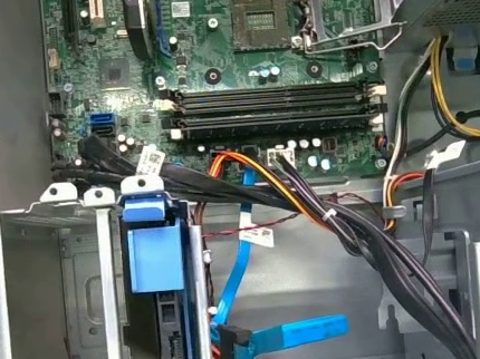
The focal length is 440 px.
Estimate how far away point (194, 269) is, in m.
0.193
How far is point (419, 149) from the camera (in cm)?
33.2
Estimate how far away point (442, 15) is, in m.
0.282
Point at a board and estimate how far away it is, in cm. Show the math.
Pixel: (199, 3)
Endpoints: (48, 74), (380, 74)
Size in the image = 380 − 48 = 332 px
Physical size ≈ 24.2 cm
Distance = focal length × physical size / size in the image = 440 × 24.2 / 332 = 32.1 cm
